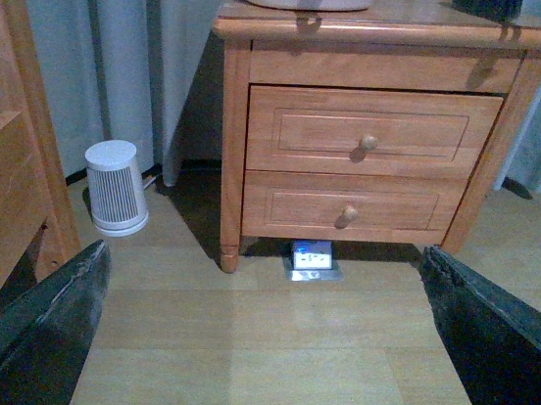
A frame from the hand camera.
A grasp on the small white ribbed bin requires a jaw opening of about 0.11 m.
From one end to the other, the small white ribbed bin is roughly 0.22 m.
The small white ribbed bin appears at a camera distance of 0.87 m.
